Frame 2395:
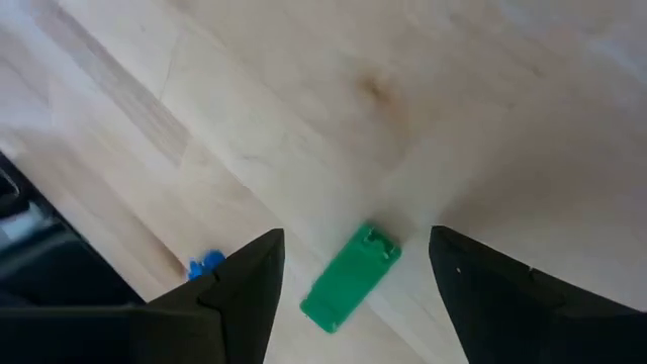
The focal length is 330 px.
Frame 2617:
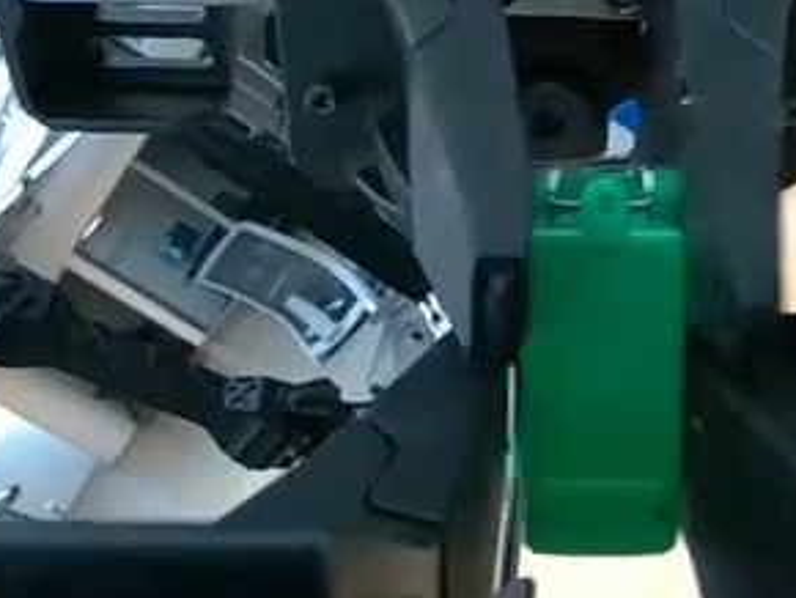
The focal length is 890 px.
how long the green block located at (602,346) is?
39 mm
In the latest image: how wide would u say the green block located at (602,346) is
16 mm
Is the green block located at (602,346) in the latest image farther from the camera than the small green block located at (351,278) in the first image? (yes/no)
no
